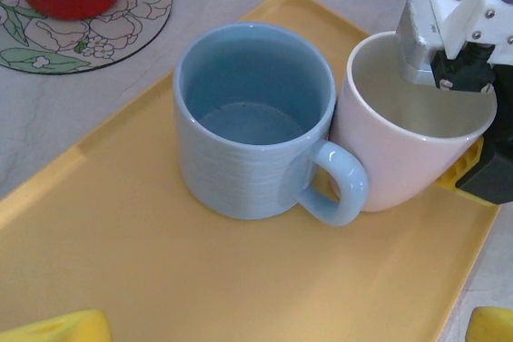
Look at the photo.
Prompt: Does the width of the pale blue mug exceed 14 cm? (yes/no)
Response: No.

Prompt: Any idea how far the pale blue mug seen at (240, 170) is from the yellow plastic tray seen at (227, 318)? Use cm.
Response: Approximately 9.5 cm.

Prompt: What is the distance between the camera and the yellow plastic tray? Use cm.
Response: Approximately 22.0 cm.

